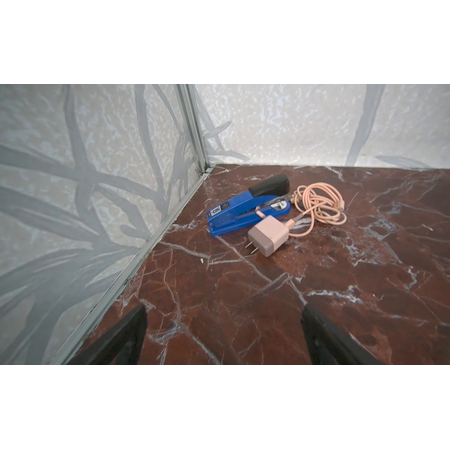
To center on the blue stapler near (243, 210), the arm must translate right.
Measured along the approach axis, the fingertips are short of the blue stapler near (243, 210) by 7.1 inches.
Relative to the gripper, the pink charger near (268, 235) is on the right.
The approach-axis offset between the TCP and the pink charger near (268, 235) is 5.1 inches.
